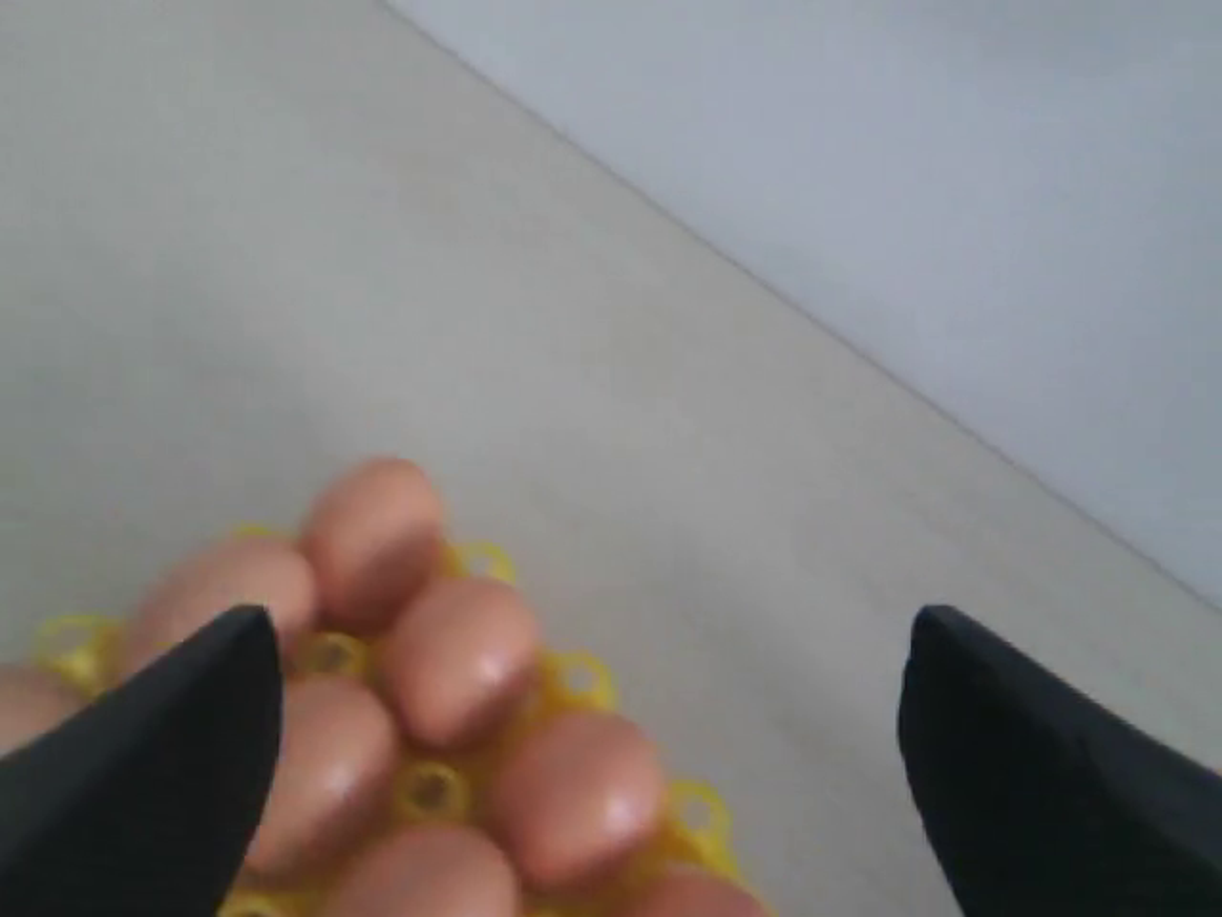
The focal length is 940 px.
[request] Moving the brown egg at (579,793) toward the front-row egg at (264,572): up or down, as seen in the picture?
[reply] up
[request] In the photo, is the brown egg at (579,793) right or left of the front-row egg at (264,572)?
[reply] right
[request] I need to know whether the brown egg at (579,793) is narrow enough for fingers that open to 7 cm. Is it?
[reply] yes
